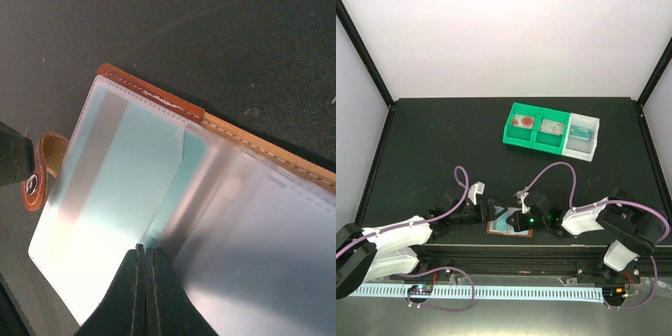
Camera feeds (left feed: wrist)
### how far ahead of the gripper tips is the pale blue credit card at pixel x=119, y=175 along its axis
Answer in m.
0.019 m

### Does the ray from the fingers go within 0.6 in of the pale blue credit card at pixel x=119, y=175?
nope

